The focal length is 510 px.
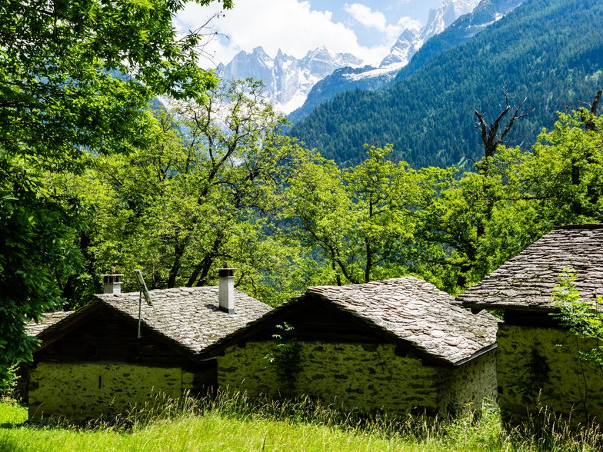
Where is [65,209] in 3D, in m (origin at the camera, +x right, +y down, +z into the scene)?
(-3.57, -0.25, 7.74)

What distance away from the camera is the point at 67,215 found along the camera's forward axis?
7.65 m

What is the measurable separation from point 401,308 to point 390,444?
25.3ft

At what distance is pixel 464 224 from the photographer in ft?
92.5

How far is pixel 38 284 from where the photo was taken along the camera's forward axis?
6.76 m

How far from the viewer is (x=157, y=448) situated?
6423 mm

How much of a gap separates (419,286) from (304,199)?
500 inches

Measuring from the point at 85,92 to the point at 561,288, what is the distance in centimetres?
912

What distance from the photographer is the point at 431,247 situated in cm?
2966

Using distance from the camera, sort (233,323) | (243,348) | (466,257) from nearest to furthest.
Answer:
(243,348) < (233,323) < (466,257)

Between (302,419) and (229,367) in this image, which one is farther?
(229,367)

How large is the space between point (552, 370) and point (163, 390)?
39.0 ft

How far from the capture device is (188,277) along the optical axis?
1153 inches

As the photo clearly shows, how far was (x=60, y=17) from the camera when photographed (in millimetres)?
7956

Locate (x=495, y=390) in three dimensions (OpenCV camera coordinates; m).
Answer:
(6.11, 5.16, 16.36)

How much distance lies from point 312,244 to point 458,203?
8.87 metres

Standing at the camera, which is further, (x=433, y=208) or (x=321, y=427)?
(x=433, y=208)

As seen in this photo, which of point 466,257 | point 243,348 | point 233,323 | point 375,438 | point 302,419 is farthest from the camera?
point 466,257

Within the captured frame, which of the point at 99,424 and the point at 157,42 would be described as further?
the point at 99,424

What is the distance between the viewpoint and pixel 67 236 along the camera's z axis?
719 centimetres

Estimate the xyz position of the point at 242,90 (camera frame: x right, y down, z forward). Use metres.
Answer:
(-3.34, -7.71, 28.95)

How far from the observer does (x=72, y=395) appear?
714 inches

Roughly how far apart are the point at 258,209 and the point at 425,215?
32.4 ft
